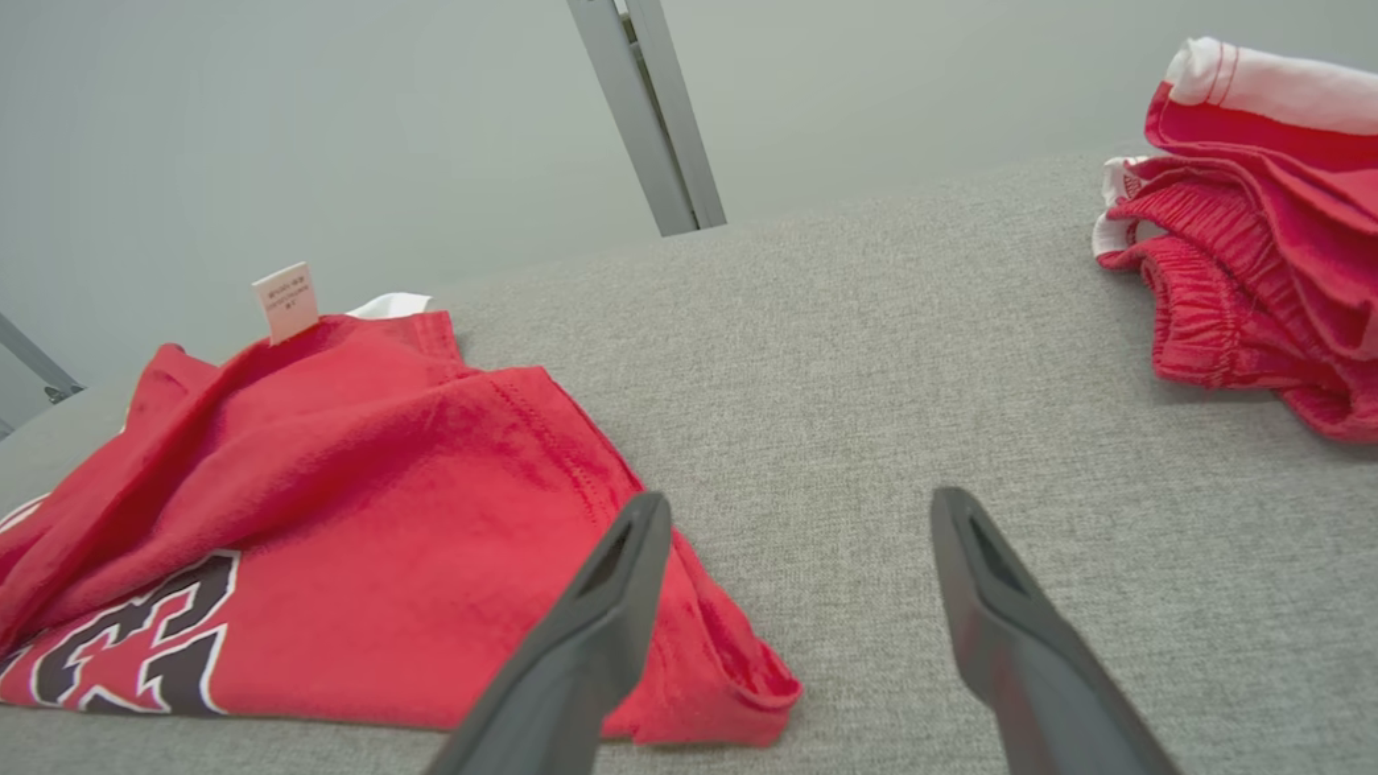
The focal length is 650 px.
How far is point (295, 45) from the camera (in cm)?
60.6
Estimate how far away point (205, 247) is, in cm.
77.3
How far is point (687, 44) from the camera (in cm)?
58.5
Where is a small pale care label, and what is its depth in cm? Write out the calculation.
Location: (285, 296)
Edges: (278, 271), (298, 333)
Size in the image = sqrt((298 - 278)^2 + (333 - 271)^2) = 65 px
Real size ≈ 2.8 cm
Distance from the camera = focal length * real size / size in the image = 650 * 2.8 / 65 = 28.0 cm
